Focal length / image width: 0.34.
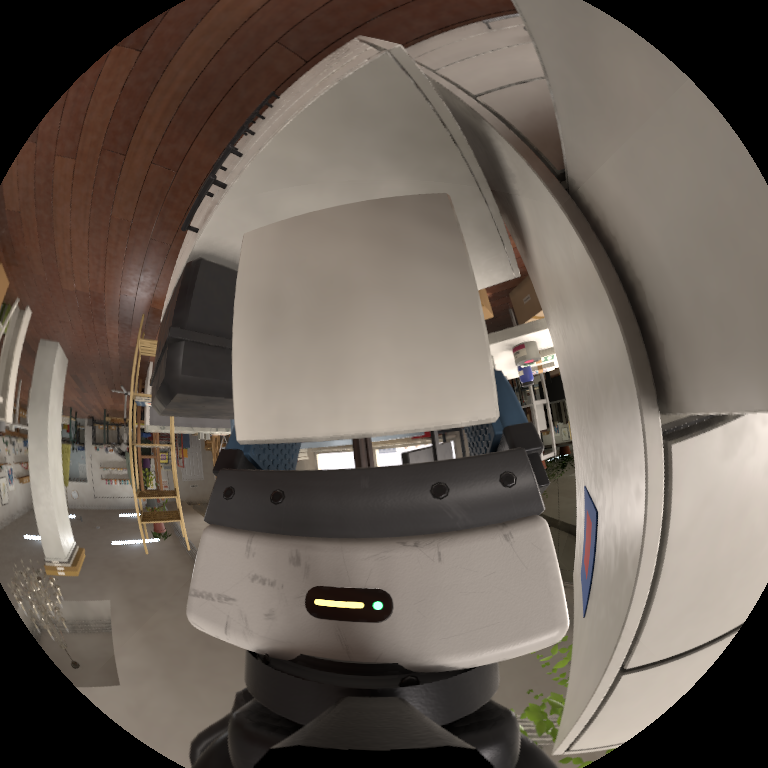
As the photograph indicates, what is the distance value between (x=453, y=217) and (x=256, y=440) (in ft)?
0.326

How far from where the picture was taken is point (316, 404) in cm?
7.4

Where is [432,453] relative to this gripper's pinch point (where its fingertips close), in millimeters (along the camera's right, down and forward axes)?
(215, 302, 959)

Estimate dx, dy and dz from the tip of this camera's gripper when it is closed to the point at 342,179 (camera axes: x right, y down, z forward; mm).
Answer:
(-45, -245, 111)

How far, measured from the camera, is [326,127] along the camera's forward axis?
16.8 centimetres

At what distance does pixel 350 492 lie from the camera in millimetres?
62

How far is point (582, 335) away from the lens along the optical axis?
211mm

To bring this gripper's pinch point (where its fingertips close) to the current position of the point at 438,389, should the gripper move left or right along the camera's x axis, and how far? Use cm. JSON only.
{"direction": "right", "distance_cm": 2.0}

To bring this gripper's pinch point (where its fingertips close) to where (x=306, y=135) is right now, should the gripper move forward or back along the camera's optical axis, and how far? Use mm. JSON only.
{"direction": "forward", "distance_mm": 41}

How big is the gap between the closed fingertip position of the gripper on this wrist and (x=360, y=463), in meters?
1.253

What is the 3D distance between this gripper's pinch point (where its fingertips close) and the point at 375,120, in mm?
268

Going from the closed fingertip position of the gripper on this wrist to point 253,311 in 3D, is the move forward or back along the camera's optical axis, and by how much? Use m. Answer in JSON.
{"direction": "back", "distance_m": 0.052}

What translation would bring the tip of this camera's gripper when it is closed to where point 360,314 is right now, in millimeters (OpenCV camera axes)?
(-2, -20, -56)

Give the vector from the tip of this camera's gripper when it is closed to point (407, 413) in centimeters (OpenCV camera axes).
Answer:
(1.1, 0.8, -6.0)

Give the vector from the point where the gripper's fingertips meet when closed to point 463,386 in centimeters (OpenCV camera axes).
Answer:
(2.7, 0.1, -6.1)

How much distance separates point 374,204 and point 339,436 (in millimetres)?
81

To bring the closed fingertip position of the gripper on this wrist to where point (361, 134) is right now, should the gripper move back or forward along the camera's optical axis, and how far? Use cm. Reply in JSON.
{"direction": "forward", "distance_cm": 5.2}

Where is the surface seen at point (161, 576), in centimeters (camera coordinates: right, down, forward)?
(-334.5, 289.4, 209.2)

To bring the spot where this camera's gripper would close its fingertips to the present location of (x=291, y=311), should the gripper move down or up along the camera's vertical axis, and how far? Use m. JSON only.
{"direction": "up", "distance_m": 0.023}

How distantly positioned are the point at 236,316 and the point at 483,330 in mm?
82
